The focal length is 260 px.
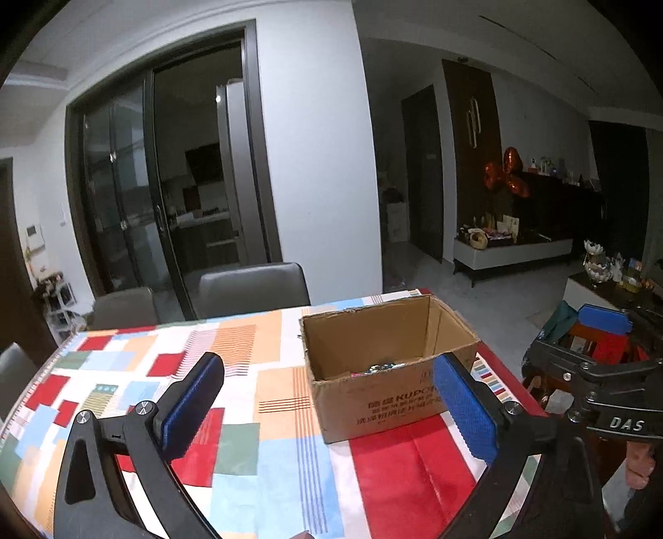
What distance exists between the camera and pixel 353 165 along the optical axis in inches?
51.87

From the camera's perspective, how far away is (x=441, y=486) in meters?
0.238

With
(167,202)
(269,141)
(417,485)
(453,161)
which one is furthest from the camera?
(167,202)

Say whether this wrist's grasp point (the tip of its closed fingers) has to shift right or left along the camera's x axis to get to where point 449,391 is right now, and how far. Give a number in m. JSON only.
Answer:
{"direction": "right", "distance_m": 0.053}

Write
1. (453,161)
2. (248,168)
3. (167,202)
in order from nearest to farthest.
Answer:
(248,168)
(453,161)
(167,202)

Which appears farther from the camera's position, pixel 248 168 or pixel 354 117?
pixel 248 168

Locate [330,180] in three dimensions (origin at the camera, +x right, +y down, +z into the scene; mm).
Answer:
(11, -559, 1338)

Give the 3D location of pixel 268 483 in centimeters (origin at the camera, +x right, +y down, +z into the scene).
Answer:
(-8.6, 28.9, 27.4)

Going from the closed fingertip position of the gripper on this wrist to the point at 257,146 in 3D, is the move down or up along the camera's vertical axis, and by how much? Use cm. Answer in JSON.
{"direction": "up", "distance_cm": 77.0}

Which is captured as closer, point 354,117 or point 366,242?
point 354,117

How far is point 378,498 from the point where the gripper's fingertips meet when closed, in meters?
0.283

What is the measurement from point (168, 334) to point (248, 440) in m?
0.485

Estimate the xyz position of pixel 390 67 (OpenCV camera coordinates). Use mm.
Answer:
(787, -2680, 2279)

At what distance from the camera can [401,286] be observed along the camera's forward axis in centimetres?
184.9

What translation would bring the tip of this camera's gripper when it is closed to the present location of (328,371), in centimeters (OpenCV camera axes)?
(0.1, 13.1, 32.2)

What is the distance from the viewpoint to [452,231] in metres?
2.492

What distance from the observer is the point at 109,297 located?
0.726 m

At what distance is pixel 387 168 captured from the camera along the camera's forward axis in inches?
140.94

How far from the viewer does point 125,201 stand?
1262 mm

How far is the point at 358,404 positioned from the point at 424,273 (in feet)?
8.399

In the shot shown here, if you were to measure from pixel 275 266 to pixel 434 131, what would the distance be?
2621 millimetres

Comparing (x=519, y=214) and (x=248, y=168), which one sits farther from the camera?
(x=519, y=214)

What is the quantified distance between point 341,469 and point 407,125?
370.7 cm

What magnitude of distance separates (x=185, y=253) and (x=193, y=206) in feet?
2.536

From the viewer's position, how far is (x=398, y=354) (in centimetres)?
46.5

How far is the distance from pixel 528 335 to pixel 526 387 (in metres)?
1.323

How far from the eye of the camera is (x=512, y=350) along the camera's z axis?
53.12 inches
